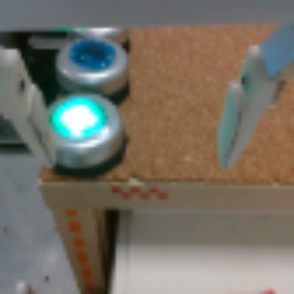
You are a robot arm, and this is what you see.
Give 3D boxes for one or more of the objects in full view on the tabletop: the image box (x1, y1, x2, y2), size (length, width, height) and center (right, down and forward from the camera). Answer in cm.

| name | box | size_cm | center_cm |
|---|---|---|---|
| round silver push light | [49, 94, 126, 168] | [5.8, 5.7, 4.2] | [-4.9, -0.9, 31.1] |

